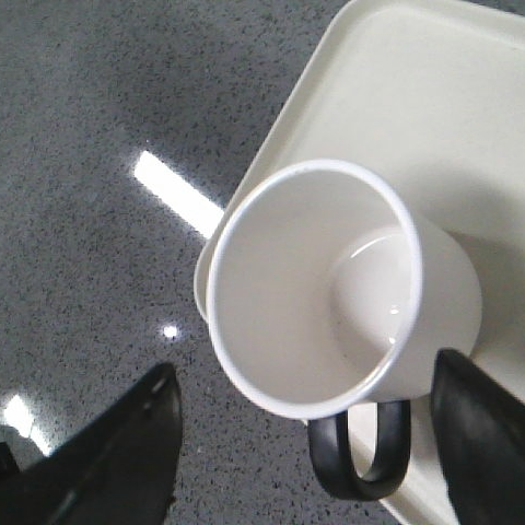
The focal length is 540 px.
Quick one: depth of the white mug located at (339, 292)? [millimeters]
292
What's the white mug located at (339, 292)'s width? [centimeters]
11.2
